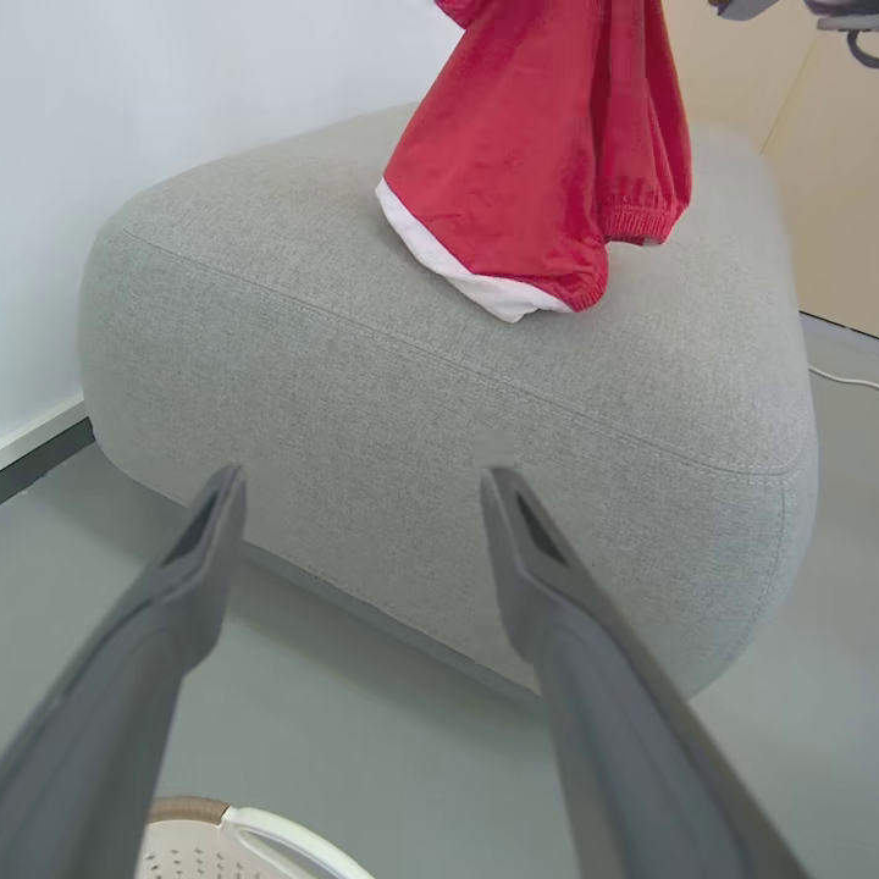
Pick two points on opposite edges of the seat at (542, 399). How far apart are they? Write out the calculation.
True size ≈ 51.5 cm
Edge pixels: (81, 372), (815, 416)
Size in pixels = sqrt((815 - 81)^2 + (416 - 372)^2) = 735 px
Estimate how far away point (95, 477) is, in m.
0.631
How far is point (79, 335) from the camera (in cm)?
44.9
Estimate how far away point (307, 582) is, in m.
0.495
